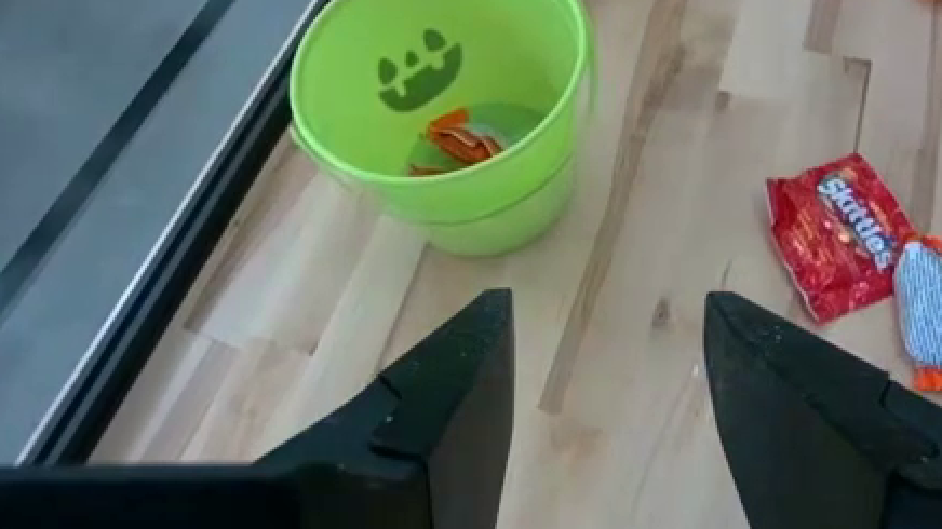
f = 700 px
how far do I still have to push forward to be even with the narrow orange-edged packet at pixel (938, 314)
[mm] Leave out the unit. 203
how far sideways is the red wrapper at pixel (841, 227) from the tool tip
[mm] Leave out the unit. Use signs: + is right. +148
If you want to line up with the green cup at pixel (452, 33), is it a left or a right move? left
If the gripper moves 210 mm in the direction it points, is it still short of the green cup, or not? (yes/no) yes
Looking at this photo, what's the depth of the red wrapper at pixel (841, 227) (mm)? Leave out the unit. 380
